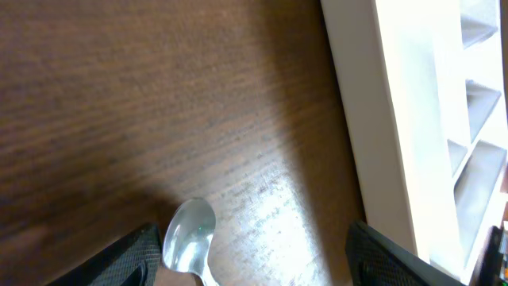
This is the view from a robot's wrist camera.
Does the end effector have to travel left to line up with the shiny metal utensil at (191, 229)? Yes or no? Yes
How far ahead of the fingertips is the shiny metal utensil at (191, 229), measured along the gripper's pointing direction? 1.4 centimeters
